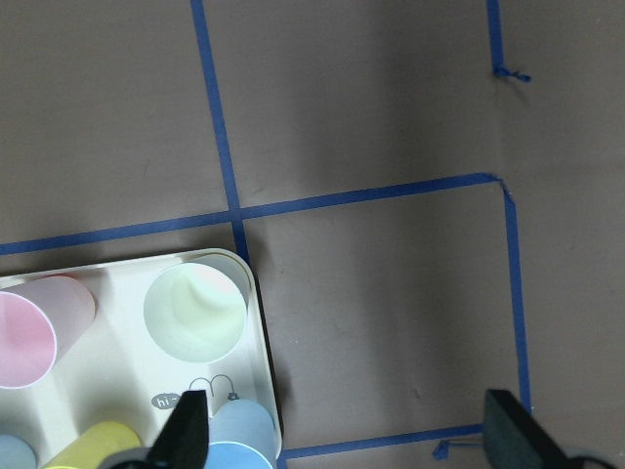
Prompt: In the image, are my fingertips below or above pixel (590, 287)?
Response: below

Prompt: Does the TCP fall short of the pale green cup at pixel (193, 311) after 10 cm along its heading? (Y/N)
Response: Y

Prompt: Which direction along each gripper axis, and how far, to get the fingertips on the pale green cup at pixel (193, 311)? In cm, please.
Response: left 12.2 cm, down 3.6 cm and forward 23.9 cm

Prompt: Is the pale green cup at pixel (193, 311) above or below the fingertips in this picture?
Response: above

